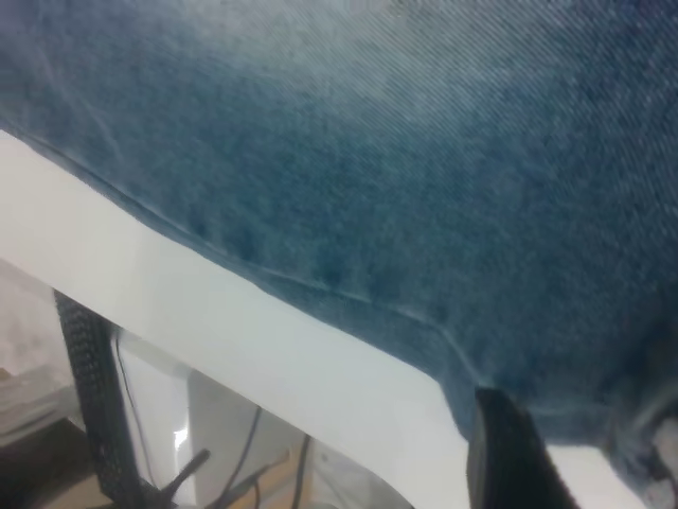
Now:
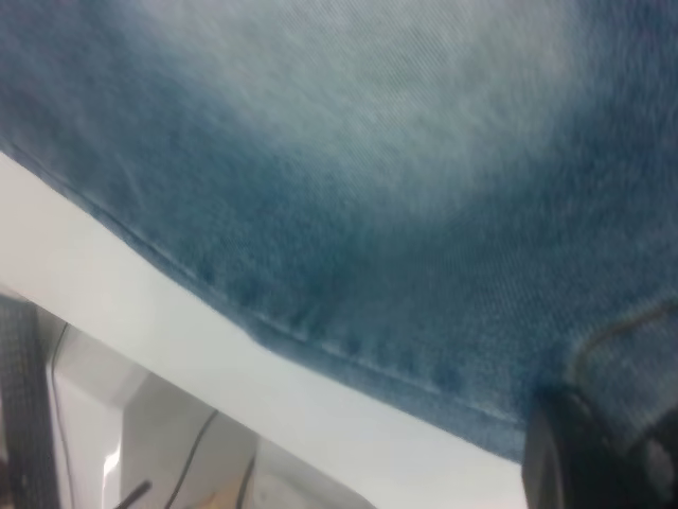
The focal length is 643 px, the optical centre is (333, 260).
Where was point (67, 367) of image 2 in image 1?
[130, 340]
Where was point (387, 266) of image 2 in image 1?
[380, 198]
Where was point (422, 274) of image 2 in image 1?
[422, 202]
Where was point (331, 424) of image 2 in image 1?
[347, 392]
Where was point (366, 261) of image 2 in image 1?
[355, 194]
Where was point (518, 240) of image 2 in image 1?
[539, 142]
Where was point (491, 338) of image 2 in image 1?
[514, 277]
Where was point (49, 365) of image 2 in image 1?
[113, 338]
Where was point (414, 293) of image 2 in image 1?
[416, 228]
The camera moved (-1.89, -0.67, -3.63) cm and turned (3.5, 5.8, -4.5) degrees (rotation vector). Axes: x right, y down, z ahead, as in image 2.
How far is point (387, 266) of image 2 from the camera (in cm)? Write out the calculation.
Match in image 1: (380, 198)
Lens distortion: small
Corrected for the turn = (380, 198) rotated by (-3.5, -5.8, 4.5) degrees = (318, 239)
Parallax in x = 318 - 387 = -69 px
Pixels from centre = 318 - 333 = -15 px
Depth = (focal length · move right - pixels from centre · move ahead) / parallax = (643 · (-1.89) - (-15) · (-3.63)) / (-69) = (-1215.27 - 54.45) / (-69) = -1269.72 / (-69) = 18.4 cm
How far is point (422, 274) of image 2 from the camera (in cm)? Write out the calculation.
Match in image 1: (422, 202)
Lens distortion: small
Corrected for the turn = (422, 202) rotated by (-3.5, -5.8, 4.5) degrees = (359, 246)
Parallax in x = 359 - 422 = -63 px
Pixels from centre = 359 - 333 = 26 px
Depth = (focal length · move right - pixels from centre · move ahead) / parallax = (643 · (-1.89) - 26 · (-3.63)) / (-63) = (-1215.27 - (-94.38)) / (-63) = -1120.89 / (-63) = 17.8 cm
